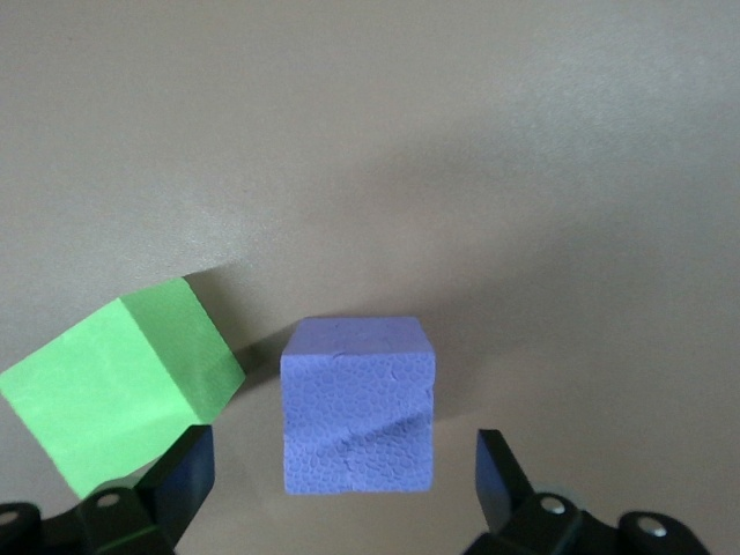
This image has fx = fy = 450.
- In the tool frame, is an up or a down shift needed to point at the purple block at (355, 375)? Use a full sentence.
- For pointing at the purple block at (355, 375), the required vertical shift in the gripper frame is up.
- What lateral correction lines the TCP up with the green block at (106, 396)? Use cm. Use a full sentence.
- The side offset from the fingertips to the green block at (106, 396) works out to 9.1 centimeters to the left.
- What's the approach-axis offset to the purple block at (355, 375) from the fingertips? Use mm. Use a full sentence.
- The forward distance from the fingertips along the tool axis to the purple block at (355, 375) is 8 millimeters.
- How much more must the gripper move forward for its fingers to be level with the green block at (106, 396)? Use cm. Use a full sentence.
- Counting only the direction the gripper points, the green block at (106, 396) is ahead of the jaw tips by 0.6 centimeters.
